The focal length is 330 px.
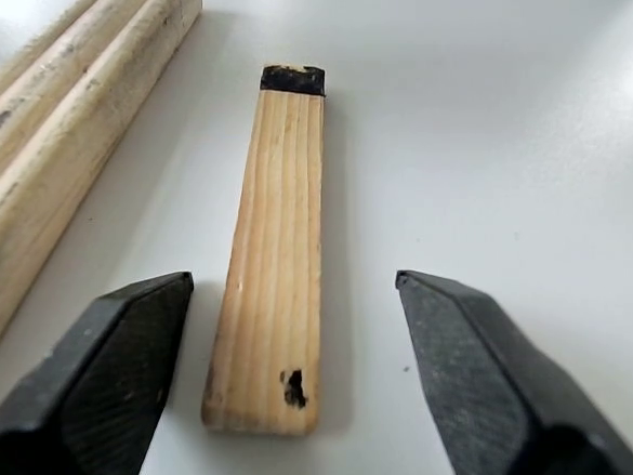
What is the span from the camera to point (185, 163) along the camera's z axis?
0.397 ft

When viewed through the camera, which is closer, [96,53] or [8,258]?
[8,258]

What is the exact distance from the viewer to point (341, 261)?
107 mm

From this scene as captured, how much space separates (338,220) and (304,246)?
0.02m

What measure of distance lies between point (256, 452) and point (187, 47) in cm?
17.0

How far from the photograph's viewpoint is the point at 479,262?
110 mm

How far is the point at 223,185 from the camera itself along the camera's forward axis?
0.388 feet

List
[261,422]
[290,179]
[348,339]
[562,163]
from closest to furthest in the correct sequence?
[261,422], [348,339], [290,179], [562,163]

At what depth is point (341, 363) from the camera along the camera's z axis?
0.09m

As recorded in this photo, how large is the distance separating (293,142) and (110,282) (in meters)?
0.08

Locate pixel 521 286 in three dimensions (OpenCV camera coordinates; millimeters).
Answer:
(65, 16, 107)

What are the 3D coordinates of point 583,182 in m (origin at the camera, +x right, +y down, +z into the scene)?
(0.105, -0.021, 0.136)

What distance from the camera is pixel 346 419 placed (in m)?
0.08

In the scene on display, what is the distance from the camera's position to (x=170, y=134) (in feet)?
0.42

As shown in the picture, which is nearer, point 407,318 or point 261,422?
point 261,422

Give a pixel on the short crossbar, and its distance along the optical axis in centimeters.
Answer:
(274, 199), 10.7 centimeters

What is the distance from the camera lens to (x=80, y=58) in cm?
11.3

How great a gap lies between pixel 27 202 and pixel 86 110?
1.44 inches
